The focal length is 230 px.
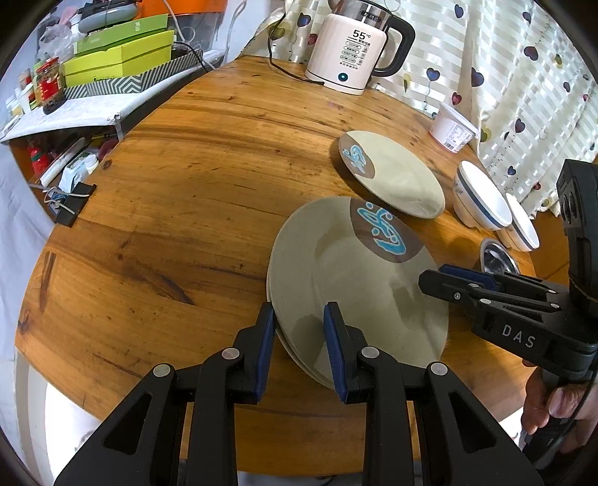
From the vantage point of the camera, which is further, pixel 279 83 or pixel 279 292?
pixel 279 83

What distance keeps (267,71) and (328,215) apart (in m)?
0.431

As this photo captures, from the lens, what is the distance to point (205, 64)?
1.308 ft

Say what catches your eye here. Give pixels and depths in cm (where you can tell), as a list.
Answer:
- blue band (477, 203)
- white kettle (355, 48)
- round wooden table (179, 180): 18.2 cm
- steel bowl (499, 258)
- white tub (452, 129): 36.8 cm

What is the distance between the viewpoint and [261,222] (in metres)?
0.180

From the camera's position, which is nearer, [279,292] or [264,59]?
[279,292]

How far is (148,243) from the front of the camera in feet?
0.481

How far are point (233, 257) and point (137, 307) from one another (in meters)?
0.078

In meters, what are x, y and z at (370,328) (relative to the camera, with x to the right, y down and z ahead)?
(0.049, 0.052, 0.142)

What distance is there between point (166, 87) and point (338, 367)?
0.514m

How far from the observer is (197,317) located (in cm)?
13.2

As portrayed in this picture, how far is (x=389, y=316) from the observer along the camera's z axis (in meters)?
0.150

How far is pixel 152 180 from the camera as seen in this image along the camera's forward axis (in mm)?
174

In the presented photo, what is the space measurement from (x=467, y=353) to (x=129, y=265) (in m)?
0.305

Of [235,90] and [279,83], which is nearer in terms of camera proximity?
[235,90]

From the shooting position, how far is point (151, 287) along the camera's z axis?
0.132 m

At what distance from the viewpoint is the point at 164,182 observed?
0.577 feet

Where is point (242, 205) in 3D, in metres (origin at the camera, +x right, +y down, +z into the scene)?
(-0.045, -0.038, 0.184)
